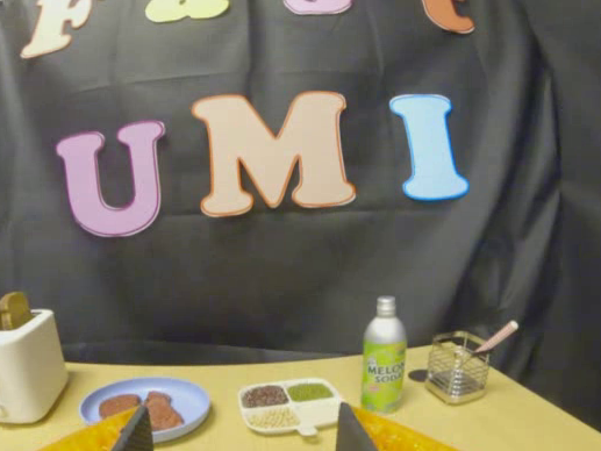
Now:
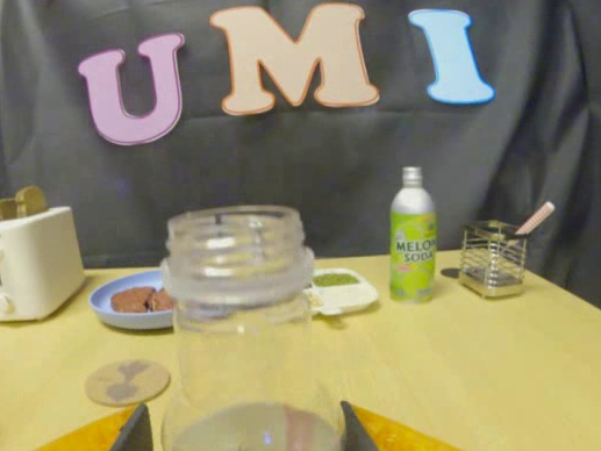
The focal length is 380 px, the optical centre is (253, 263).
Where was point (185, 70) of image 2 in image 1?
[164, 162]
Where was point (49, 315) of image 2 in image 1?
[40, 420]
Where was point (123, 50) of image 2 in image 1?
[103, 134]
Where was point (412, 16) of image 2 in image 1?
[393, 103]
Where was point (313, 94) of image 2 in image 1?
[290, 195]
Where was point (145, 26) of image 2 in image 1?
[126, 107]
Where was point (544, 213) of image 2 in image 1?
[508, 331]
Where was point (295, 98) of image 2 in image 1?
[273, 199]
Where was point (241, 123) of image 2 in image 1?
[218, 223]
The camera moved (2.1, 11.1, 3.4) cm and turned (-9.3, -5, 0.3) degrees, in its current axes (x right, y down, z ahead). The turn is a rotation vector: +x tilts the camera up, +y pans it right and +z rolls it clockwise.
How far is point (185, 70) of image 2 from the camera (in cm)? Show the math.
In image 1: (164, 162)
Lens distortion: too large to triangulate
Depth ~ 76.0 cm
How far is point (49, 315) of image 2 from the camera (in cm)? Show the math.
In image 1: (40, 420)
Lens distortion: too large to triangulate
Depth ~ 50.8 cm
